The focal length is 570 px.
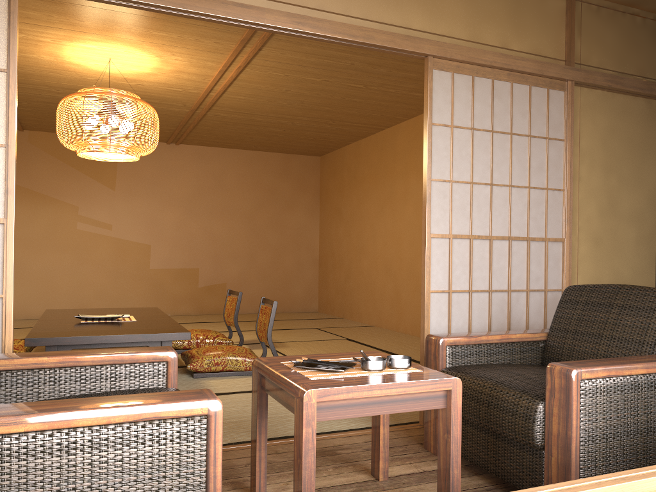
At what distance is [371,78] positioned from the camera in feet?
16.8

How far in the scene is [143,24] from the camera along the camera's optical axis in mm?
4001

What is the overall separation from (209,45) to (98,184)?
419 cm

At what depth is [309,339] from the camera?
239 inches

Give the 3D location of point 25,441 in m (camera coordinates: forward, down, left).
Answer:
(1.22, 0.39, 0.65)

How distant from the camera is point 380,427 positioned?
7.29 feet

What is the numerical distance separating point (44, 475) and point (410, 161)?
580 cm

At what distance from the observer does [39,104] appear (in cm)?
618

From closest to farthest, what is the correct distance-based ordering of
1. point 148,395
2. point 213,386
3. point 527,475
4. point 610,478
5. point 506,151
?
point 610,478 → point 148,395 → point 527,475 → point 213,386 → point 506,151

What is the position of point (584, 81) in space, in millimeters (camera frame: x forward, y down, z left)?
(3367, -1041, -1521)

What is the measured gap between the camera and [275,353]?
4226mm

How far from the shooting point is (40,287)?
24.8 ft

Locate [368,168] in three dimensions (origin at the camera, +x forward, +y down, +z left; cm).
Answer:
(758, -118, -53)

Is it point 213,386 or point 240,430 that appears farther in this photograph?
point 213,386

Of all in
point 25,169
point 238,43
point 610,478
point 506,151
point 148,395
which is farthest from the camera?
point 25,169

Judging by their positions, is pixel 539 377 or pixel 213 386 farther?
pixel 213 386

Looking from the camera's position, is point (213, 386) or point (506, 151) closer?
point (213, 386)

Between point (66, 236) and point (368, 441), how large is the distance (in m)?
6.34

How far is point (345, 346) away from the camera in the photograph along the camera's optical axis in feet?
18.5

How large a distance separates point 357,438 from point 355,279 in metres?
5.17

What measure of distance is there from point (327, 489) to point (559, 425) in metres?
0.87

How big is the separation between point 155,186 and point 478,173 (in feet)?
17.4

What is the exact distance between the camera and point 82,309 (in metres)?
5.29
